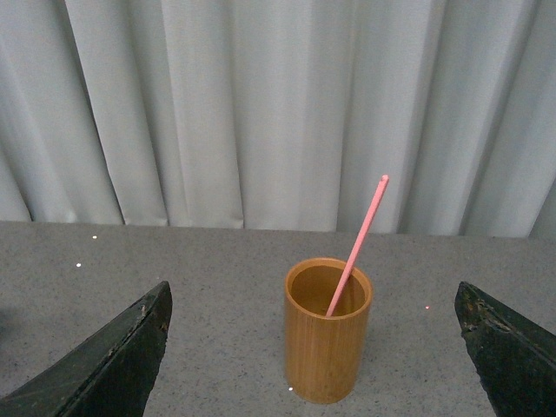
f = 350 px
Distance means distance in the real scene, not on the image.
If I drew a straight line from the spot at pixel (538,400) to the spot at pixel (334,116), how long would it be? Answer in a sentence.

The distance from the spot at pixel (538,400) to the spot at pixel (334,116) is 0.498 m.

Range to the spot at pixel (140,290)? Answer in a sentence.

The range from the camera to the spot at pixel (140,290) is 0.500 m.

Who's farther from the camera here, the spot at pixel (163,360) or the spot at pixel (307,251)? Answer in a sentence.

Between the spot at pixel (163,360) and the spot at pixel (307,251), the one lying at greater depth is the spot at pixel (307,251).

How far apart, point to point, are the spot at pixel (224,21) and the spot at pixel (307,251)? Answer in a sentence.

The estimated distance from the spot at pixel (307,251) to the spot at pixel (224,21) is 0.364 m.

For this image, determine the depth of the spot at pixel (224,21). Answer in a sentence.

The spot at pixel (224,21) has a depth from the camera of 0.468 m.

